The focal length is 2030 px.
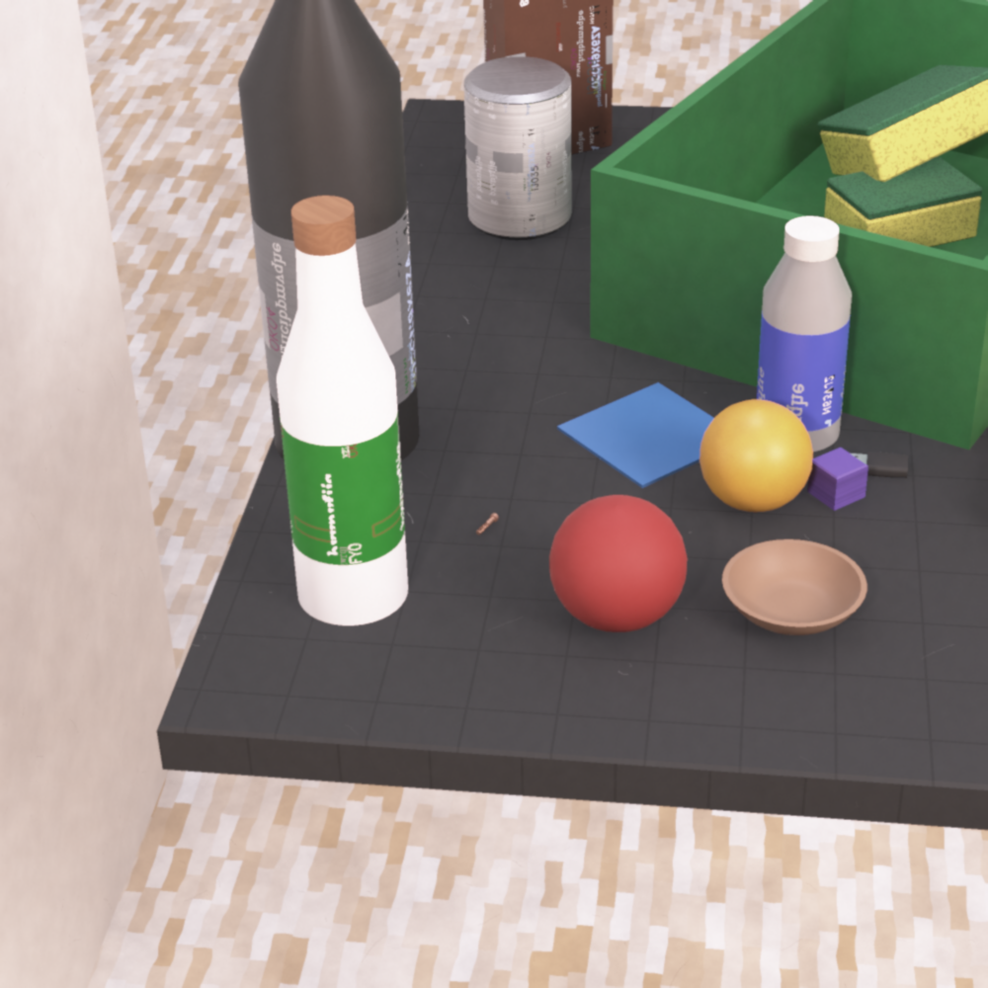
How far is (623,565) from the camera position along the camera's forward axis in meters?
1.025

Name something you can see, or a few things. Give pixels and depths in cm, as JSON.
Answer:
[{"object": "tile", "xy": [643, 434], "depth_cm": 122.2}, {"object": "sponge", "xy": [908, 123], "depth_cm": 139.7}]

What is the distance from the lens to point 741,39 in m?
3.534

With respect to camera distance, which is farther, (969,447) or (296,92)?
(969,447)

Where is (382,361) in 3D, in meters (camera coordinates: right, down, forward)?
(-0.056, -0.066, 1.014)

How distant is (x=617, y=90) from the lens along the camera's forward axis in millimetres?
3369

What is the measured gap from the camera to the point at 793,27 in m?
1.432

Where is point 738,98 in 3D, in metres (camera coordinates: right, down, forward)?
(0.167, -0.270, 1.386)

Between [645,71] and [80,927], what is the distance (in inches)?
81.59

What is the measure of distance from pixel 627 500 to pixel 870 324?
0.238 metres

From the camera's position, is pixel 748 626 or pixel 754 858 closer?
pixel 748 626

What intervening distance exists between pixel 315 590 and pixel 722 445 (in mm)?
240

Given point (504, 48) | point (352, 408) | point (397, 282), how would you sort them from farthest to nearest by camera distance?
point (504, 48) > point (397, 282) > point (352, 408)

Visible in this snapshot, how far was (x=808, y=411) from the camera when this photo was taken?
3.902ft

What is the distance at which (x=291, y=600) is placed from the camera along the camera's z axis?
43.34 inches

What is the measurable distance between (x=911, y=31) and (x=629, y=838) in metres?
0.825

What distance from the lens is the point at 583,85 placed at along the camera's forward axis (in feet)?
4.975

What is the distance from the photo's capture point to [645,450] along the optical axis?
120.8cm
